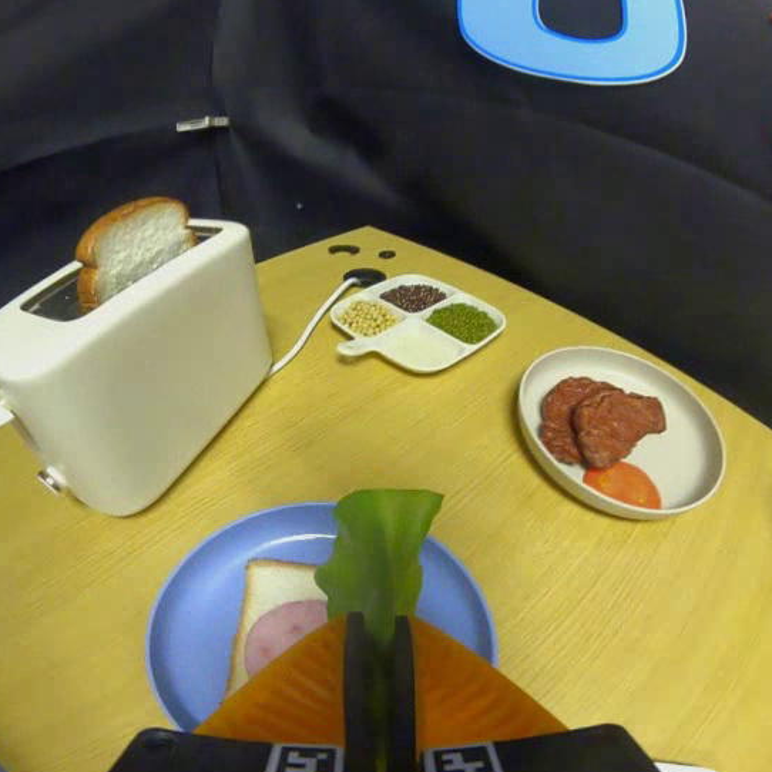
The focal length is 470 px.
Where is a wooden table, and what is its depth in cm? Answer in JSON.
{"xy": [60, 617], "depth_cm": 24.2}
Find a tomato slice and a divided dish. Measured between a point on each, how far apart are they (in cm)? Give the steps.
Tomato slice: pixel (623, 483), depth ≈ 33.4 cm
Divided dish: pixel (418, 324), depth ≈ 46.4 cm
Gap in the image plane ≈ 23.3 cm
Depth gap = 46.4 − 33.4 = 13.0 cm
Straight-line distance = √(gap in the image plane² + depth gap²) = √(23.3² + 13.0²) = 26.7 cm
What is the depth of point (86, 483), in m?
0.26
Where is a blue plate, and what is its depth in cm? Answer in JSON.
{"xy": [202, 587], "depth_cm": 25.5}
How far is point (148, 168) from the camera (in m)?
0.66
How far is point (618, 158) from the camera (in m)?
0.38
